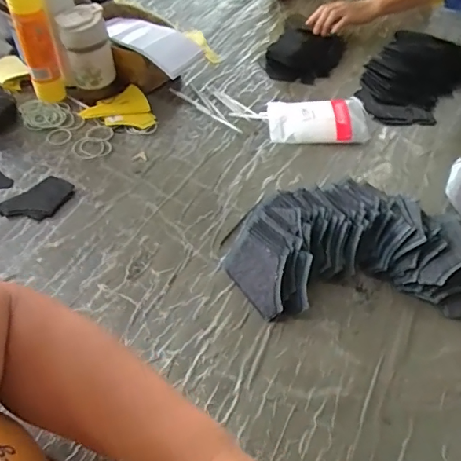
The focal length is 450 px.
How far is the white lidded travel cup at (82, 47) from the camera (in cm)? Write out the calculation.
Edge pixels: (77, 5), (98, 90)
True size ~ 15.7 cm
Apparent size = sqrt((98 - 77)**2 + (90 - 5)**2) = 88 px
Distance = focal length * true size / apparent size = 450 * 15.7 / 88 = 80.3 cm
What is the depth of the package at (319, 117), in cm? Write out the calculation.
Edge pixels: (267, 119), (369, 119)
True size ~ 18.6 cm
Apparent size = 369 - 267 = 102 px
Distance = focal length * true size / apparent size = 450 * 18.6 / 102 = 82.1 cm
